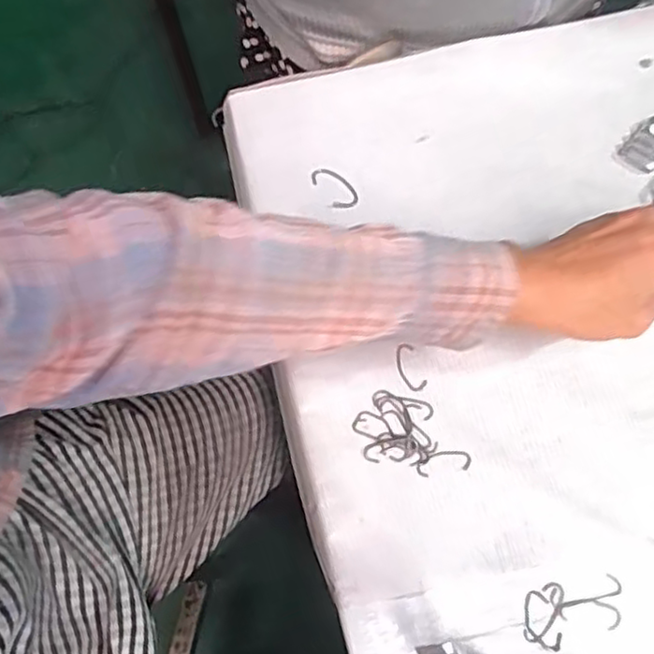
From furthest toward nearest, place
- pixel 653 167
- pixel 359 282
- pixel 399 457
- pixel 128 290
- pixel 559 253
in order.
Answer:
pixel 653 167 → pixel 399 457 → pixel 559 253 → pixel 359 282 → pixel 128 290

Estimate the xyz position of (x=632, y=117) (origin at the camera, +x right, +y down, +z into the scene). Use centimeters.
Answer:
(21.6, -14.7, 49.0)

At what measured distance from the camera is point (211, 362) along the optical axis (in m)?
0.313

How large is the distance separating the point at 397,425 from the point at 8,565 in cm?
24.7

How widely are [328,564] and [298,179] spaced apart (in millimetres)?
259

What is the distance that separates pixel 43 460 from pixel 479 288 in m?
0.328

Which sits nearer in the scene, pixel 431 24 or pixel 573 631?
pixel 573 631

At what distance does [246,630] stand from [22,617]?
36.70 inches

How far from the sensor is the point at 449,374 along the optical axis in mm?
428

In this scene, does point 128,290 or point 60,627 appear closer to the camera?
point 128,290

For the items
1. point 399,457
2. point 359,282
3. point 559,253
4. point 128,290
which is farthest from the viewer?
point 399,457

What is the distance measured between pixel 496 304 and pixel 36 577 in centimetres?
32.3

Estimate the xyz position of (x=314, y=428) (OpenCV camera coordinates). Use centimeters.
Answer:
(-0.7, 6.4, 42.1)

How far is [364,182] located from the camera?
48.1 cm

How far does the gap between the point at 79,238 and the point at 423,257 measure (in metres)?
0.156

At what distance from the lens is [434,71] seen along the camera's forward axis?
1.659 ft

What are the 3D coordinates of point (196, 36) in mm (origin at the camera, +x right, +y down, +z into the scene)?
(-323, -712, 1737)

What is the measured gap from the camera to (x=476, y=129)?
0.492 meters

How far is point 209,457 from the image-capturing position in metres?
0.543

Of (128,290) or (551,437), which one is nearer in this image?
(128,290)

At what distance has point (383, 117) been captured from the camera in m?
0.493

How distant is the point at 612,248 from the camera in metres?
0.359

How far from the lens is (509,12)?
49.9 cm
